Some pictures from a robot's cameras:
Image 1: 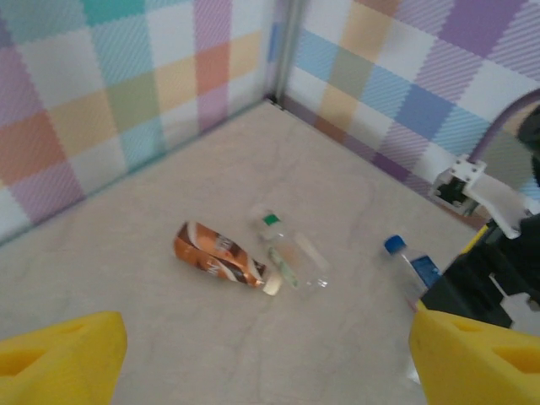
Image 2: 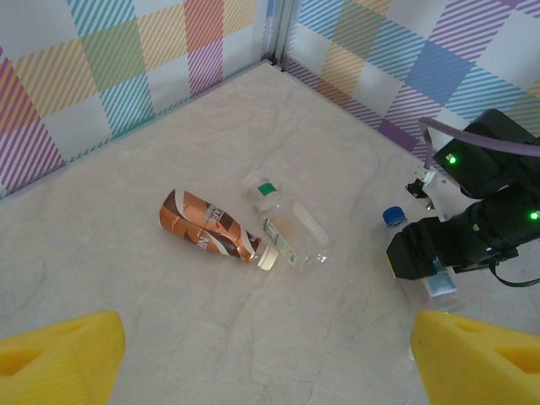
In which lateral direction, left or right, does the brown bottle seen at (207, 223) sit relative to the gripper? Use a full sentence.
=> The side of the gripper that the brown bottle seen at (207, 223) is on is the left.
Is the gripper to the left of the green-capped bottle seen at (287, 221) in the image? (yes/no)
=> yes
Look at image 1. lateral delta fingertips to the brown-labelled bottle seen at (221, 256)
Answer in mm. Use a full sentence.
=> With respect to the gripper tips, the lateral displacement of the brown-labelled bottle seen at (221, 256) is 61 millimeters left.
